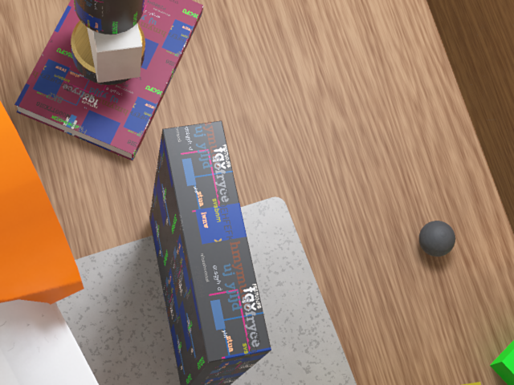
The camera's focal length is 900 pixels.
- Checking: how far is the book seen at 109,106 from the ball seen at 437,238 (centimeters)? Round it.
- ~41 cm
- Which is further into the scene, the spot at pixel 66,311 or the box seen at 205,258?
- the spot at pixel 66,311
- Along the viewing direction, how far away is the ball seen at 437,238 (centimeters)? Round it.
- ~104 cm
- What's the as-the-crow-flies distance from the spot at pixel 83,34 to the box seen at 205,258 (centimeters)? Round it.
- ~40 cm
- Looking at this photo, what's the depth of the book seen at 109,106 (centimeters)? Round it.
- ~105 cm
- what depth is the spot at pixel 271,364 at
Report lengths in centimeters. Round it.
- ~101 cm
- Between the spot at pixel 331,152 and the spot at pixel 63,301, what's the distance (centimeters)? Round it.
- ~36 cm
